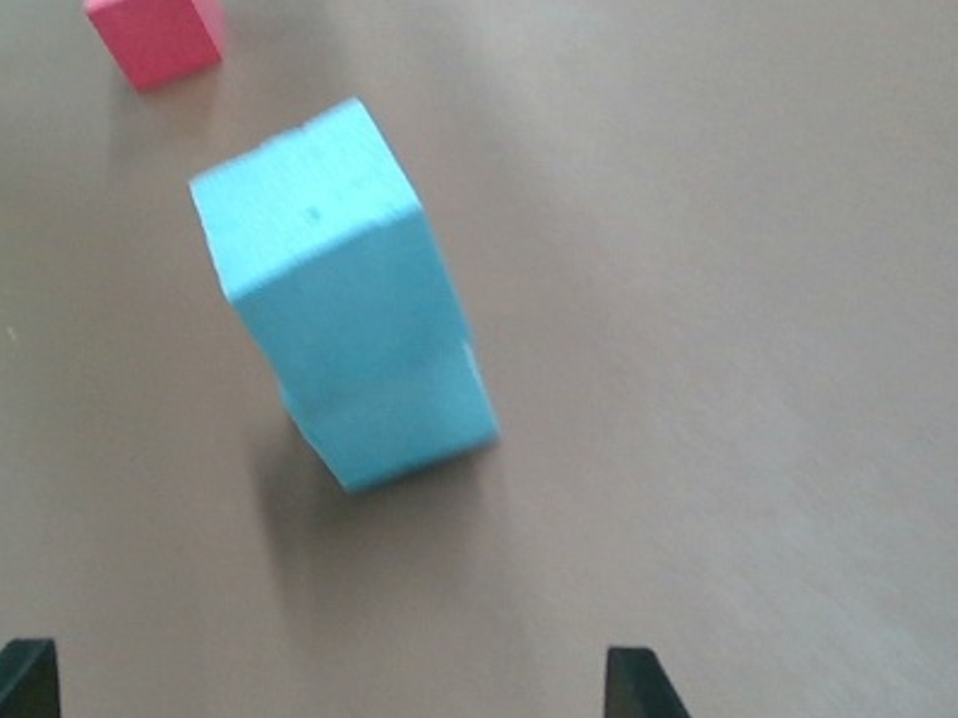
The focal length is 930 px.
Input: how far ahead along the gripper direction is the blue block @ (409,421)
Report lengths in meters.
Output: 0.167 m in the pointing direction.
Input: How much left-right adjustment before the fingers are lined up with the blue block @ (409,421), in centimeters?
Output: Around 1.5 cm to the right.
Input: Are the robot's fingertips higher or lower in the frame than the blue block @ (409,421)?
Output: In the frame, the robot's fingertips appear lower than the blue block @ (409,421).
